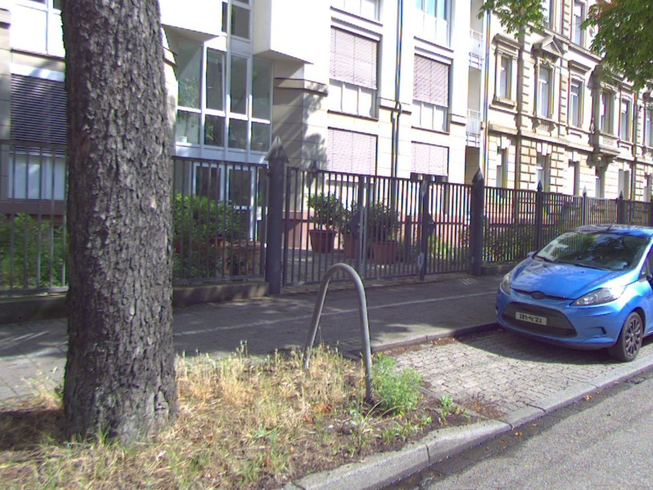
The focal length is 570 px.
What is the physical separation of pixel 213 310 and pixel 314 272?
13.5ft

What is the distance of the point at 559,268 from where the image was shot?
6.72 metres

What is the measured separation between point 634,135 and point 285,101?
24180 mm

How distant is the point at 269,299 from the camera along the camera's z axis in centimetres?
859

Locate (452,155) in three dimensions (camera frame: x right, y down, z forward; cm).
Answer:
(471, -320, 2093)

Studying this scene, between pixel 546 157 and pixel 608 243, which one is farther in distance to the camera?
pixel 546 157

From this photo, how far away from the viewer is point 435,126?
67.3ft

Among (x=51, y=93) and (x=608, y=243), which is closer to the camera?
(x=608, y=243)

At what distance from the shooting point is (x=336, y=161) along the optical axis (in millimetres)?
17429

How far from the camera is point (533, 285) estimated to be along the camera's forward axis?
6552 mm

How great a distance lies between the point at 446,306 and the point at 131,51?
20.2 feet

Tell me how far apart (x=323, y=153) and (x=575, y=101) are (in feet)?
56.1

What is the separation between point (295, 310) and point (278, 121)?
9726mm

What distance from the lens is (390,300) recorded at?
8772mm

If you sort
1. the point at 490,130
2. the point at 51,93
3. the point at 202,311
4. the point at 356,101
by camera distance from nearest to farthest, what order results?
1. the point at 202,311
2. the point at 51,93
3. the point at 356,101
4. the point at 490,130

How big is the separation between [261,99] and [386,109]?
4038 millimetres

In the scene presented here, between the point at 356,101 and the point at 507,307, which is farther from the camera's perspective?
the point at 356,101

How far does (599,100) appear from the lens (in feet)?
92.1

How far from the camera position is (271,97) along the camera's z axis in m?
16.5

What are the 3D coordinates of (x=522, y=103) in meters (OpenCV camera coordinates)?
(8.33, -5.80, 23.61)

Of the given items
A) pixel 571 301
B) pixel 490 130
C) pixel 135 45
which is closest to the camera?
pixel 135 45

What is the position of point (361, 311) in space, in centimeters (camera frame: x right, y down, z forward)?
(48, 87, 773)

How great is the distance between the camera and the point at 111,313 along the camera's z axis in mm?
7288
